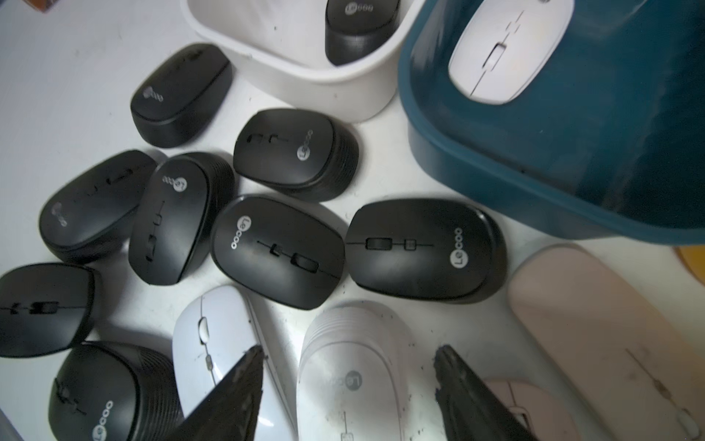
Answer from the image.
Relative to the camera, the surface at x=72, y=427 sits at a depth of 15.0 centimetres.
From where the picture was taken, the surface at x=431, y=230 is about 14.4 centimetres away.
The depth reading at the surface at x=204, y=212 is 17.4 centimetres.
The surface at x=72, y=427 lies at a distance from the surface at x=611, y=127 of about 38.7 centimetres.
